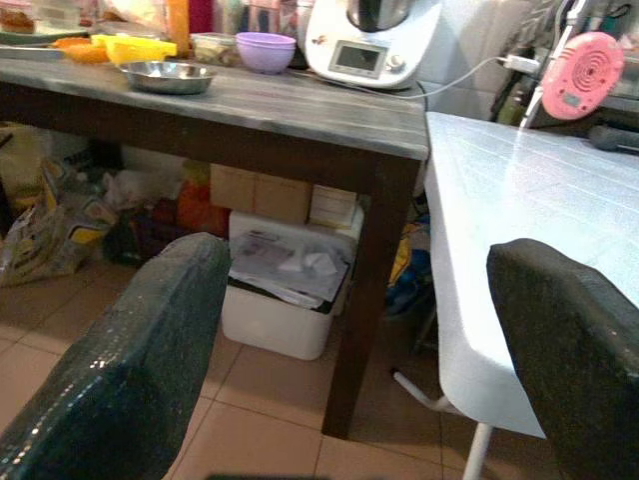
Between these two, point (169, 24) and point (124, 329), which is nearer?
point (124, 329)

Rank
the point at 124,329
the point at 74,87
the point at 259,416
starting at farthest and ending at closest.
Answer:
the point at 259,416 > the point at 74,87 > the point at 124,329

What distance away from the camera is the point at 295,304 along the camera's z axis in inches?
37.24

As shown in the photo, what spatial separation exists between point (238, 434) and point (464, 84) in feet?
3.397

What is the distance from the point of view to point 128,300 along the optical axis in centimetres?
6.7

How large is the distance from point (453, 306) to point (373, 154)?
36.4 centimetres

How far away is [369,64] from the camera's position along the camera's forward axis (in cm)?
87.8

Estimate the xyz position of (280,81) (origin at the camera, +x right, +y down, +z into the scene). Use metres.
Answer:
(-0.088, -0.319, 0.864)

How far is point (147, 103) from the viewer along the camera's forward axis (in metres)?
0.604

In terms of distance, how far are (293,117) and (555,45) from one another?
1.758ft

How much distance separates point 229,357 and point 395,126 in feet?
2.395

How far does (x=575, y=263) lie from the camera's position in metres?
0.081

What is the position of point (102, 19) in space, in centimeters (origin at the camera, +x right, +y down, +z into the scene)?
(-52.2, -50.4, 96.7)

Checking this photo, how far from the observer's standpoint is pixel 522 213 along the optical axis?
0.380 meters

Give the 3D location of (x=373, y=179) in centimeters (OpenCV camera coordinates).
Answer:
(7.7, -7.7, 59.6)

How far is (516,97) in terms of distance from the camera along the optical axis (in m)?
0.909

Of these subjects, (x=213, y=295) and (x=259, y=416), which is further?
(x=259, y=416)

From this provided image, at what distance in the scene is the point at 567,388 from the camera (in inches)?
2.78

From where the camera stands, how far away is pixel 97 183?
1.227 metres

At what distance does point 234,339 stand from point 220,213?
1.225 feet

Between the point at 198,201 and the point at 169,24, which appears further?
the point at 198,201

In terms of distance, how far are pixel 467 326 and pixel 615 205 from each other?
1.088 ft

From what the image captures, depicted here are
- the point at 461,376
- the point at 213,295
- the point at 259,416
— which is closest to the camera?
the point at 213,295
